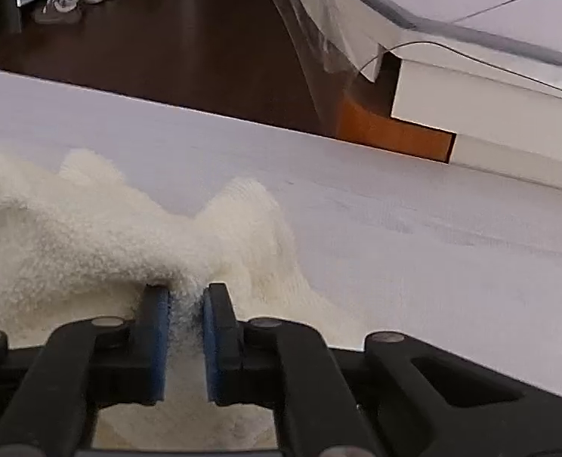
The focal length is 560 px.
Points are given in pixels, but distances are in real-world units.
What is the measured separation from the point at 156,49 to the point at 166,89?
0.323 meters

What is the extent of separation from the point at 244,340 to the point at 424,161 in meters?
0.284

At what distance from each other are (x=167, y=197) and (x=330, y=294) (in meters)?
0.107

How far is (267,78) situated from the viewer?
6.062 ft

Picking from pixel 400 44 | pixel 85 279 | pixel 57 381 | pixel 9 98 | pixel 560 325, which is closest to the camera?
pixel 57 381

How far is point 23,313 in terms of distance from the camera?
14.0 centimetres

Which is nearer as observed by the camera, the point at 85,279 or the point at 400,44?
the point at 85,279

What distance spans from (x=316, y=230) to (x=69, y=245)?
6.95 inches

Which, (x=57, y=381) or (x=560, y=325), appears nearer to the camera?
(x=57, y=381)

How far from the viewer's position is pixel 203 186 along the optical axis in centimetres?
31.6

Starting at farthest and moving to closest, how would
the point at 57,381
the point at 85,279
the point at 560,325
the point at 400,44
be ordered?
the point at 400,44
the point at 560,325
the point at 85,279
the point at 57,381

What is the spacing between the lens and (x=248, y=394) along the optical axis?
95mm

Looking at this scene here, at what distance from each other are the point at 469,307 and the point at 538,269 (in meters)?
0.058

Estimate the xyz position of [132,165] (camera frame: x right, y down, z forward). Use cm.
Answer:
(-8.8, -3.7, 32.5)

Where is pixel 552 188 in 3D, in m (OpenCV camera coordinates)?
(0.186, -0.022, 0.350)

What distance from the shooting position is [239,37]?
6.831 feet

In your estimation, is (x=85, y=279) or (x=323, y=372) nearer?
(x=323, y=372)

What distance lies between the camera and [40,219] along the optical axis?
14.0 centimetres

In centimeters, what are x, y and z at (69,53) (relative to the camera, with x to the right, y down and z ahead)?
(-76.0, -63.4, 186.3)

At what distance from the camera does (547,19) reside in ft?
1.138

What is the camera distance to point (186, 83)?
5.791 ft

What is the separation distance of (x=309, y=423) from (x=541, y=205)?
316 millimetres

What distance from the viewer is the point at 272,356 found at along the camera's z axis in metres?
0.096
